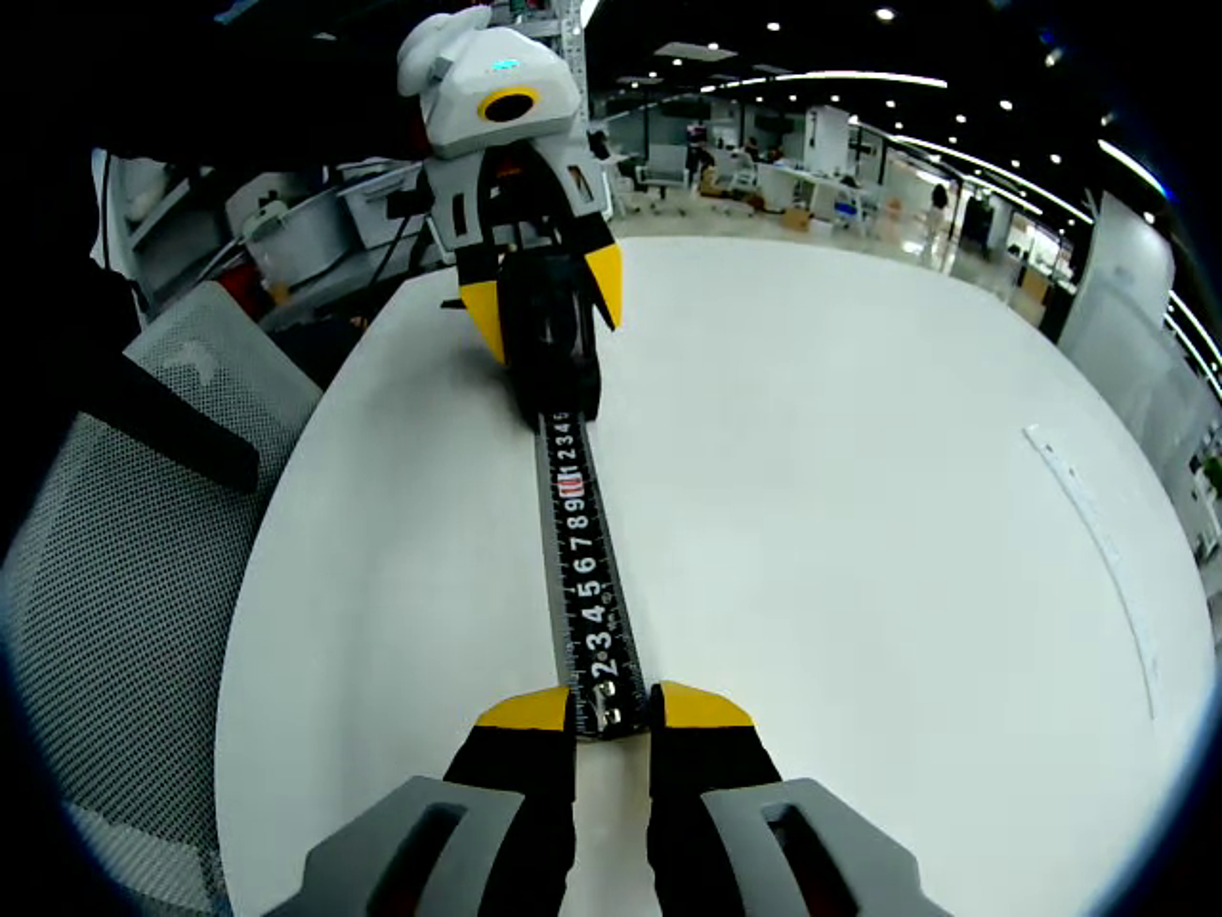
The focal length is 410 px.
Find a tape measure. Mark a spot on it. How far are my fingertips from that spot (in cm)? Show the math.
Where the fingertips would meet: pixel (629, 673), depth: about 12.5 cm
Tape measure: pixel (592, 625), depth: about 13.1 cm
Forward = object depth - fingertip depth = 13.1 - 12.5 = 0.6 cm
Right of the fingertips: about -1.2 cm
Down from the fingertips: about -1.5 cm
Straight-line distance = sqrt(forward^2 + right^2 + down^2) = sqrt(0.6^2 + (-1.2)^2 + (-1.5)^2) = 2.0 cm
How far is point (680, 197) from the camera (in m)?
3.457
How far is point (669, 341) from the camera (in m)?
0.272
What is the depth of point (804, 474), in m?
0.189
